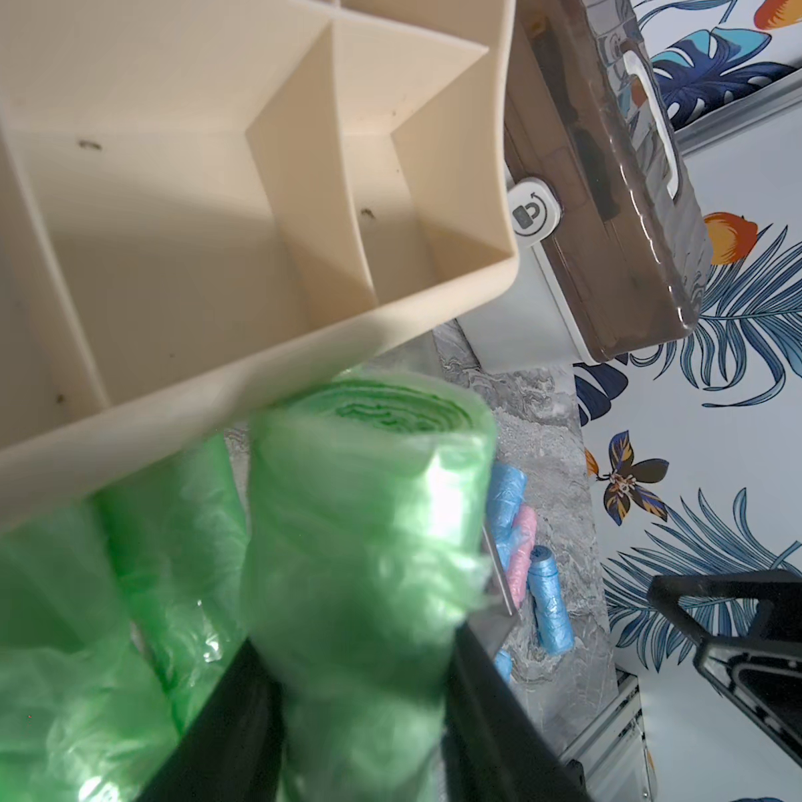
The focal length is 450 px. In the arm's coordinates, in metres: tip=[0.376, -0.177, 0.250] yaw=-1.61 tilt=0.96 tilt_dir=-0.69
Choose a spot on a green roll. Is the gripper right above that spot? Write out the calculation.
Green roll: pixel (184, 583)
Going straight down, the gripper lands at: (346, 627)
Offset right in the image: about -0.022 m
Offset up in the image: about 0.006 m
Image right, in the arm's axes = (cos(yaw), sin(yaw)) = (cos(-1.61), sin(-1.61)) = (-0.039, -0.999)
Image up, in the arm's axes = (-sin(yaw), cos(yaw)) = (0.999, -0.039)
Move = offset right * image right + offset up * image up = -0.022 * (-0.039, -0.999) + 0.006 * (0.999, -0.039) = (0.007, 0.022) m
Goal = tip + move = (0.376, -0.177) + (0.007, 0.022) = (0.383, -0.155) m
Distance to move = sqrt(0.007^2 + 0.022^2) = 0.023 m
Lined up (within 0.02 m)? 0.023 >= 0.02, so no
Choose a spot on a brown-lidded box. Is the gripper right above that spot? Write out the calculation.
Brown-lidded box: pixel (585, 131)
Going straight down, the gripper lands at: (346, 627)
Offset right in the image: about 0.263 m
Offset up in the image: about 0.290 m
Image right, in the arm's axes = (cos(yaw), sin(yaw)) = (cos(-1.61), sin(-1.61)) = (-0.039, -0.999)
Image up, in the arm's axes = (-sin(yaw), cos(yaw)) = (0.999, -0.039)
Move = offset right * image right + offset up * image up = 0.263 * (-0.039, -0.999) + 0.290 * (0.999, -0.039) = (0.279, -0.274) m
Goal = tip + move = (0.376, -0.177) + (0.279, -0.274) = (0.655, -0.451) m
Distance to move = sqrt(0.279^2 + (-0.274)^2) = 0.391 m
Lined up (within 0.02 m)? 0.391 >= 0.02, so no
